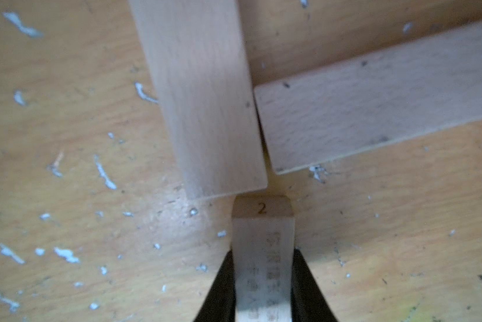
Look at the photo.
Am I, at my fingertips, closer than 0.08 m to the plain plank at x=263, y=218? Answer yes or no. yes
